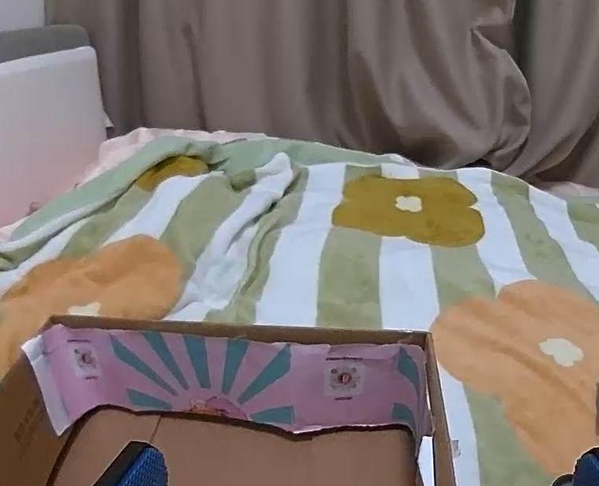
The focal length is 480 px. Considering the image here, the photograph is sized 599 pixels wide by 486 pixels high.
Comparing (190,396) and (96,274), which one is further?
(96,274)

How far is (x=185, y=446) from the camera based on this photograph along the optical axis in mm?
366

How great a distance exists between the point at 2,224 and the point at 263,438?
69.8 cm

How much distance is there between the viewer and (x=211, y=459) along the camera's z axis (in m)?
0.354

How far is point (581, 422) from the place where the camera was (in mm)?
352

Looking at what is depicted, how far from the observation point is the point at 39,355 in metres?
0.347

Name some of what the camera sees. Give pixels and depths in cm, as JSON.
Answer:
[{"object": "cardboard box", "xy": [246, 459], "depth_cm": 35.2}]

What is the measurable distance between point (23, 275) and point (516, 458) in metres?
0.590

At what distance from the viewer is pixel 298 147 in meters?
0.985

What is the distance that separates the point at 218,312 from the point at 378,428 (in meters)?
0.251

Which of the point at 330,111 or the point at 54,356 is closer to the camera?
the point at 54,356

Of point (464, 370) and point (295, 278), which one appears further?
point (295, 278)

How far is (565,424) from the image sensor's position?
353 millimetres

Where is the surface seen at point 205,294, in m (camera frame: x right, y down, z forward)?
(-0.119, 0.061, 0.597)

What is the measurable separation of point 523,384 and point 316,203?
0.500m

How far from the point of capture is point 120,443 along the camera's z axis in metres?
0.368

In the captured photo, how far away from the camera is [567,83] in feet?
2.834

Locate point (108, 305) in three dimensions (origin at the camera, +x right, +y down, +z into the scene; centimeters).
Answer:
(-22.4, 6.6, 52.7)
